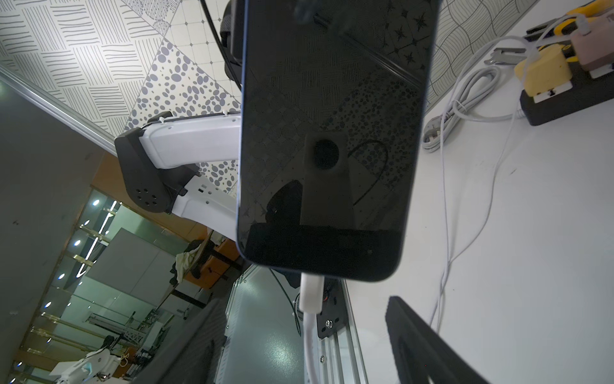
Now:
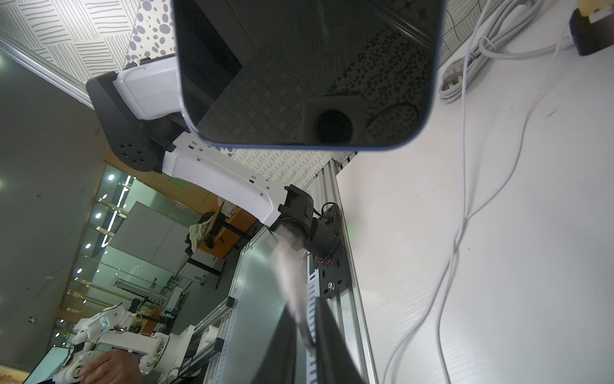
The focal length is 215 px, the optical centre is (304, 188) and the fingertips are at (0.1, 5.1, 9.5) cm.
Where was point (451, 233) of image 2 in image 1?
[437, 274]
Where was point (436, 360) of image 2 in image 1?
out of view
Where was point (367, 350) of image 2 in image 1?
out of view
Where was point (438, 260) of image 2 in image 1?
[428, 299]
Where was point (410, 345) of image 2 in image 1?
out of view
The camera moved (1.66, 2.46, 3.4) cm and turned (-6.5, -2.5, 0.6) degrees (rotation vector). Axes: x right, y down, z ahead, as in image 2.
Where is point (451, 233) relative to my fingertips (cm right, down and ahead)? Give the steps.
Match in image 1: (437, 274)
Lens distortion: small, but non-square pixels can throw off triangulation
Depth by eye ≈ 28.1 cm
Right of the camera ≈ 19.2 cm
Down from the camera ≈ 5.5 cm
Offset = (right, down, depth) - fingertips = (19.2, 5.5, 28.1) - (0.1, 5.1, 9.5) = (19.1, 0.4, 18.6) cm
Between the fingers? no
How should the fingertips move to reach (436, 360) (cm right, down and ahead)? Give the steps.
Match in image 1: out of view, so can't triangulate
Depth by eye ≈ 22.5 cm
Right of the camera ≈ 13.9 cm
Down from the camera ≈ 16.9 cm
Offset = (right, down, depth) - fingertips = (13.9, 16.9, 22.5) - (0.1, 5.1, 9.5) = (13.8, 11.8, 13.0) cm
Between the fingers? no
